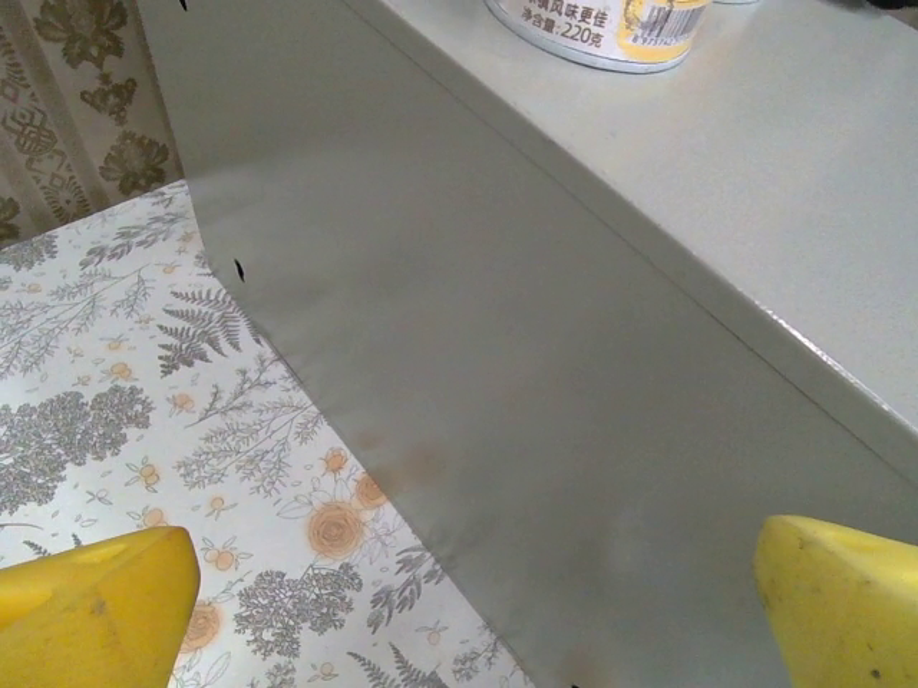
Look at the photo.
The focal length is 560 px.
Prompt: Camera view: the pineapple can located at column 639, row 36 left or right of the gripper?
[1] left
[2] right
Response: 2

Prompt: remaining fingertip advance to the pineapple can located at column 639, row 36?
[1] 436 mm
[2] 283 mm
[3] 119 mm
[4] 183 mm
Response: 3

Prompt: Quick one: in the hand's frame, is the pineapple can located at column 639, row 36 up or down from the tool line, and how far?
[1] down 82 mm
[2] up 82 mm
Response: 2

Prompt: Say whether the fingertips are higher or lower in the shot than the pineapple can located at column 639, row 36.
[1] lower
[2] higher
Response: 1

